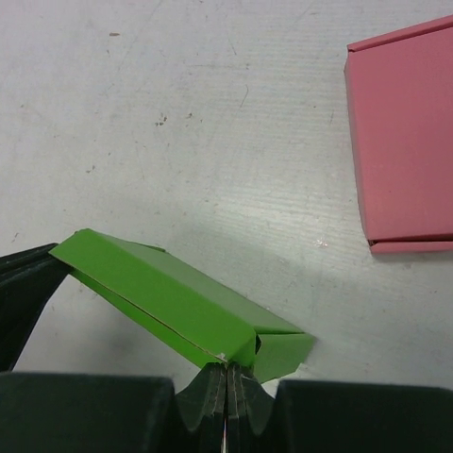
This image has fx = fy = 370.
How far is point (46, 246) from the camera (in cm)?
20.3
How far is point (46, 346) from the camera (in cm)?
30.5
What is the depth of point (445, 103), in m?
0.19
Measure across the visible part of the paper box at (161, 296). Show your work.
Real span ~ 14.5 cm
Endpoints: (65, 241), (291, 371)
Apparent span = sqrt((291 - 65)**2 + (371 - 241)**2) = 261 px
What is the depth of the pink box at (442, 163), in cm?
20.3
